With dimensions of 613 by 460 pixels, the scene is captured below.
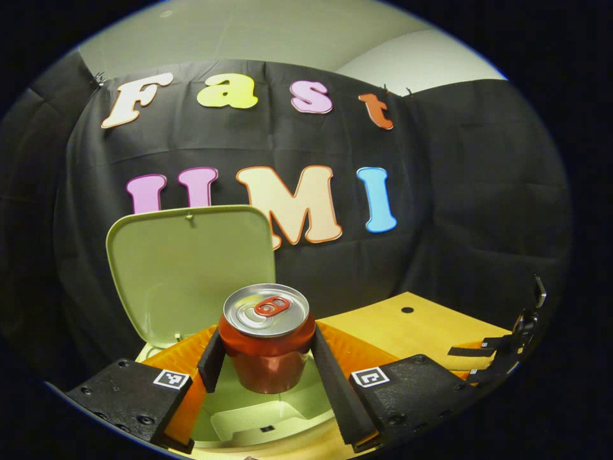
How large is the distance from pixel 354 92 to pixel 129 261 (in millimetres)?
1099

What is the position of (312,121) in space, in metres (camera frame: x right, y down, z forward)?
(0.042, -0.463, 0.673)

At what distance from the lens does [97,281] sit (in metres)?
0.385

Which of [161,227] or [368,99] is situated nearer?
[161,227]

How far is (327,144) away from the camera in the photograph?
2.290 feet

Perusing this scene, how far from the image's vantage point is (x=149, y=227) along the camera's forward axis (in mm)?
152

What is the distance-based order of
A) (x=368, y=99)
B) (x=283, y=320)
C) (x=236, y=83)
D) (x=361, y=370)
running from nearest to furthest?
(x=361, y=370), (x=283, y=320), (x=236, y=83), (x=368, y=99)

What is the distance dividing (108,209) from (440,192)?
1.392 m

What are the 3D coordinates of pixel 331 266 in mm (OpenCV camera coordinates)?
(91, 147, 717)

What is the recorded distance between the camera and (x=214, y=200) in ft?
1.759

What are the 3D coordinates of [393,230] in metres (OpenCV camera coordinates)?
(0.382, 0.000, 0.836)

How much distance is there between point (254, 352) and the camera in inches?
3.44

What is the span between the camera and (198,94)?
0.485 meters

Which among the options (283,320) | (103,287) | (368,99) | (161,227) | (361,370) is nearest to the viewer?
(361,370)

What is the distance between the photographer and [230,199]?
21.92 inches

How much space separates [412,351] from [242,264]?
1.916 feet

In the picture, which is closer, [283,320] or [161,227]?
[283,320]

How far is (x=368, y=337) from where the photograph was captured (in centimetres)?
56.5

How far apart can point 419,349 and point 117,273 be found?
718 mm

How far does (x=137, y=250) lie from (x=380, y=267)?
839 millimetres

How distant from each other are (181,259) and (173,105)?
65.2 centimetres

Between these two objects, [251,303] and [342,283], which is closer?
[251,303]

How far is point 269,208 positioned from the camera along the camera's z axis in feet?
1.997
